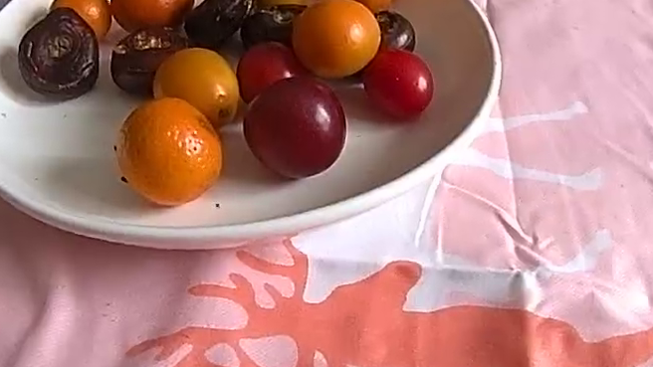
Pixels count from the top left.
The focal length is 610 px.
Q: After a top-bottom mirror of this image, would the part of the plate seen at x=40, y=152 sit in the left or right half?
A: left
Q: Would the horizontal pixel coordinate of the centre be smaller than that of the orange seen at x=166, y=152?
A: no
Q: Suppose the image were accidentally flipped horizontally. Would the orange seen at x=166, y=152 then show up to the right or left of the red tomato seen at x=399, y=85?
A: right
